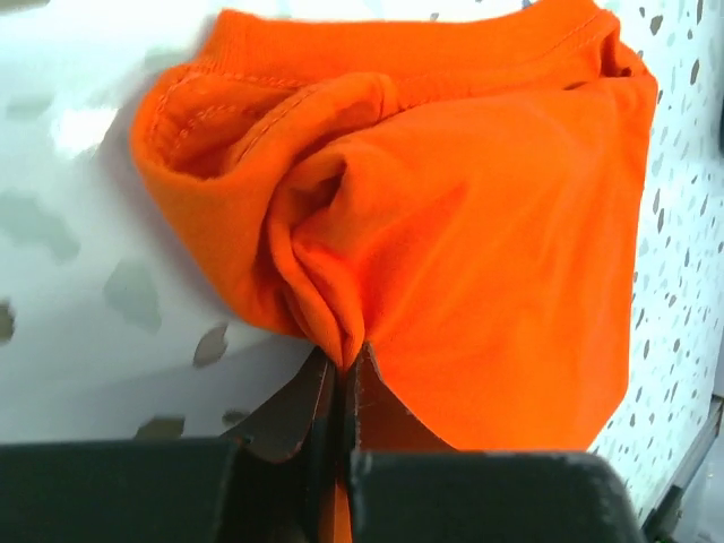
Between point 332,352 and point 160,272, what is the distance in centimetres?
5.0

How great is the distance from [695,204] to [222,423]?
1.476 ft

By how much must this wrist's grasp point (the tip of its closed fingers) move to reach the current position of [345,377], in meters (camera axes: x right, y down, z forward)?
(0.002, 0.001, -0.037)

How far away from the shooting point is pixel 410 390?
166mm

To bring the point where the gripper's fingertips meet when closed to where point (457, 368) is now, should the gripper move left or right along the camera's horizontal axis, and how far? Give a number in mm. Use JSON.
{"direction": "right", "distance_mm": 44}

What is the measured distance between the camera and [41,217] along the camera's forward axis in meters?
0.09

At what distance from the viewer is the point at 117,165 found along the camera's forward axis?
0.331 ft

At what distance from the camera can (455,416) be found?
0.18 m

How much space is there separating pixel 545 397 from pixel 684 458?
546 millimetres

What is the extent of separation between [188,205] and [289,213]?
0.03 metres

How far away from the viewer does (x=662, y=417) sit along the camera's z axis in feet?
1.57

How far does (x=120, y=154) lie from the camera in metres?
0.10

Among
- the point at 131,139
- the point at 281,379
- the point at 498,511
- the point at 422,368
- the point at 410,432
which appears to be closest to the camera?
the point at 498,511

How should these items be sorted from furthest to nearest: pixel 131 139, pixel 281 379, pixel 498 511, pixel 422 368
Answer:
pixel 422 368 > pixel 281 379 > pixel 131 139 > pixel 498 511

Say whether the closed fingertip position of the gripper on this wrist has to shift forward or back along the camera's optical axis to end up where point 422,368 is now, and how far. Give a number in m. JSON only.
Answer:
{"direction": "forward", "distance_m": 0.020}

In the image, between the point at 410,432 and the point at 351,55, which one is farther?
the point at 351,55

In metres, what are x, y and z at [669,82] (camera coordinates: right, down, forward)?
(0.208, -0.134, 0.302)

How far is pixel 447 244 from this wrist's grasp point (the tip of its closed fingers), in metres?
0.05

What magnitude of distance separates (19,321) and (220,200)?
1.98 inches

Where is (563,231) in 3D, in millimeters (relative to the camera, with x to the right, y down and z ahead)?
(92, -21, 208)

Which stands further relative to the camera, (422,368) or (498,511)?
(422,368)

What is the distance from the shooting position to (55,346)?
100 millimetres

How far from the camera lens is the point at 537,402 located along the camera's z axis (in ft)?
0.73

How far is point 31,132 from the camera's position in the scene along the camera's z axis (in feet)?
0.29

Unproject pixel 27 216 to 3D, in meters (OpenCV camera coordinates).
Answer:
(-0.072, -0.012, 0.092)

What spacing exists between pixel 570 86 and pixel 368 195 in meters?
0.15

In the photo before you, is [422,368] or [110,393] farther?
[422,368]
